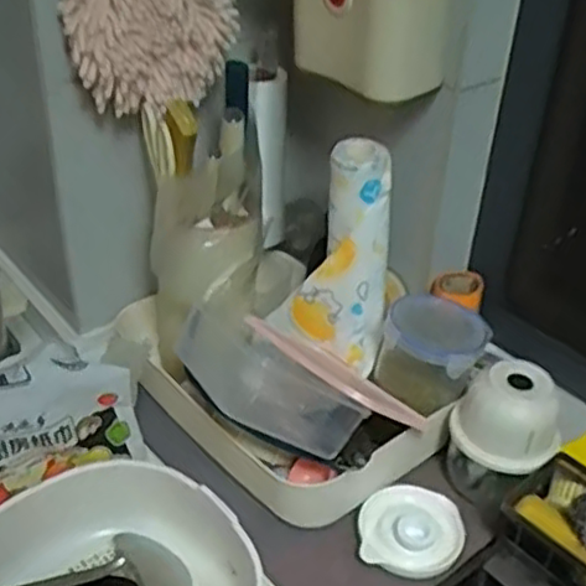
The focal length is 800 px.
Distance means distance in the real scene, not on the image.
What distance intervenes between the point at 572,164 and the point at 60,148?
0.619m

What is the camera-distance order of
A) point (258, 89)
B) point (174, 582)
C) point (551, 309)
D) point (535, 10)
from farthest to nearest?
point (551, 309) > point (258, 89) > point (535, 10) > point (174, 582)

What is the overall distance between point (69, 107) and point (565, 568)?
623 mm

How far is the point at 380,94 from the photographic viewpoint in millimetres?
746

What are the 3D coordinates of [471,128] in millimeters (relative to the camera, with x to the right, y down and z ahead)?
(179, -166, 818)

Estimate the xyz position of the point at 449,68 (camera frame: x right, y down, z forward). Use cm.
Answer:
(14.5, -20.9, 75.6)

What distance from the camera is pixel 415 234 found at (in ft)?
2.873

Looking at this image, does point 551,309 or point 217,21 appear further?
point 551,309

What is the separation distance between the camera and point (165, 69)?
0.776 metres

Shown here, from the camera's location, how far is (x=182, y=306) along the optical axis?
83.0cm

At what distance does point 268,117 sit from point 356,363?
0.935 feet

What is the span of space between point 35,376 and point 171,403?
0.151 meters

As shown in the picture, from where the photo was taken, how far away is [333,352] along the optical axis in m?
0.866

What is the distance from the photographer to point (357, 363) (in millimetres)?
860

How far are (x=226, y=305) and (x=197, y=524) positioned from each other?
0.745 feet

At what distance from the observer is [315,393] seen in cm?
89.5

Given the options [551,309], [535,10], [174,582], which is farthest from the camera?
[551,309]

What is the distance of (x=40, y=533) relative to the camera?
68.8 centimetres

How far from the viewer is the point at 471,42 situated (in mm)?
750

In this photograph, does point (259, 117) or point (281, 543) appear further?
point (259, 117)

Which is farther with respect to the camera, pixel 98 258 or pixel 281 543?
pixel 98 258

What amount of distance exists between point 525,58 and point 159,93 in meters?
0.360

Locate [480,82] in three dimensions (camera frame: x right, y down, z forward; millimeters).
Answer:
(180, -203, 785)
